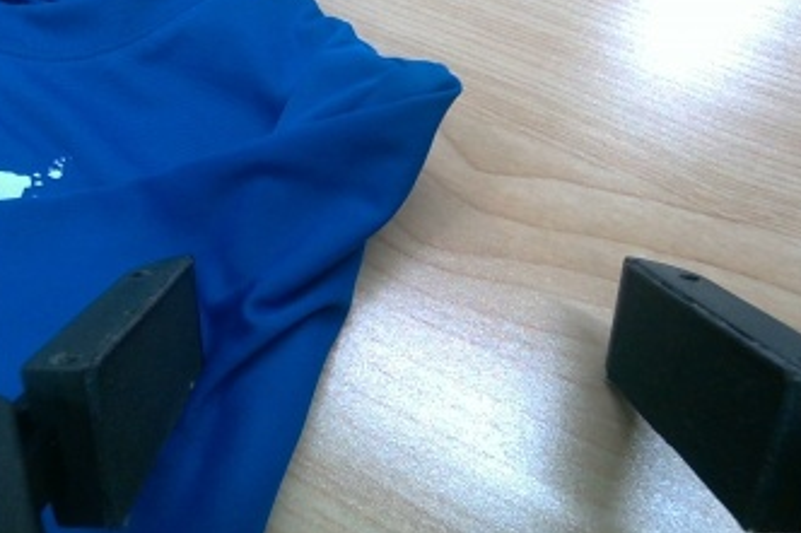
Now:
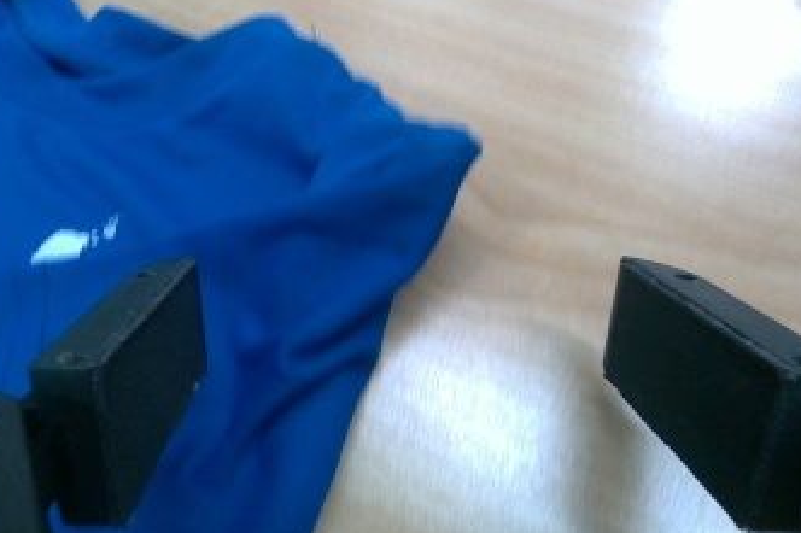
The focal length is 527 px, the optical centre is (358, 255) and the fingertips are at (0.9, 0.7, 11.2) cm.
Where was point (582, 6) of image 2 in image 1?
out of view
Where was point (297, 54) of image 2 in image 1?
out of view
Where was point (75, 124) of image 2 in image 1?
[15, 58]
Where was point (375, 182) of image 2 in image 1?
[346, 126]
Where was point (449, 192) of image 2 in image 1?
[425, 136]
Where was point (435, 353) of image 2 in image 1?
[406, 307]
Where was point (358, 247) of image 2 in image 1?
[326, 193]
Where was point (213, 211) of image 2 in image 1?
[170, 154]
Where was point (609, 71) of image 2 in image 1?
[587, 27]
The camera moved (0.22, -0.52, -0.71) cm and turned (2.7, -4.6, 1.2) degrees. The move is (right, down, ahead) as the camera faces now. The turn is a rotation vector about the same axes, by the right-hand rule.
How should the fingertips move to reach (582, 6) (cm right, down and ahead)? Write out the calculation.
Same point in image 1: out of view, so can't triangulate
Depth: about 17.0 cm
Right of the camera = (x - centre x) * depth / focal length = (582 - 358) * 17.0 / 527 = 7.2 cm
Down from the camera = (y - centre y) * depth / focal length = (6 - 255) * 17.0 / 527 = -8.0 cm
From the fingertips = (right, down, depth) - fingertips = (7.2, -8.0, 17.0) - (0.9, 0.7, 11.2) = (6.3, -8.7, 5.8) cm
Between the fingers? no
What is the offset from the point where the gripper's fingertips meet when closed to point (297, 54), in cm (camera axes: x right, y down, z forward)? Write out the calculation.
Same point in image 1: out of view, so can't triangulate
Depth: about 15.1 cm
Right of the camera = (x - centre x) * depth / focal length = (297 - 358) * 15.1 / 527 = -1.7 cm
Down from the camera = (y - centre y) * depth / focal length = (54 - 255) * 15.1 / 527 = -5.8 cm
From the fingertips = (right, down, depth) - fingertips = (-1.7, -5.8, 15.1) - (0.9, 0.7, 11.2) = (-2.6, -6.5, 3.9) cm
Between the fingers? no
